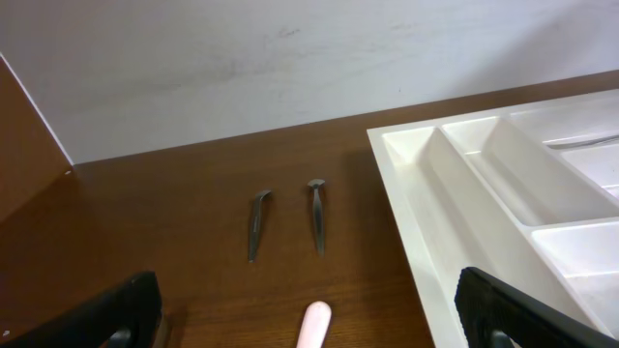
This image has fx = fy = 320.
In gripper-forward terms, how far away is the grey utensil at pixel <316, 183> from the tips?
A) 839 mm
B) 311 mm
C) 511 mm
B) 311 mm
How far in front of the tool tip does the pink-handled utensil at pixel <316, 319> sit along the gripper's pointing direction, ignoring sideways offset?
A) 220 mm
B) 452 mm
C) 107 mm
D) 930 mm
C) 107 mm
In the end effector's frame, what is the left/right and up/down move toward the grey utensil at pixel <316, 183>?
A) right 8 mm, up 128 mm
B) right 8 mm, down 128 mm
B) right 8 mm, down 128 mm
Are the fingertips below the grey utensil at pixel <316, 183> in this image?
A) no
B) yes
B) yes
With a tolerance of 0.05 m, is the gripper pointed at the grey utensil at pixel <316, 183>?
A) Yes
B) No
B) No
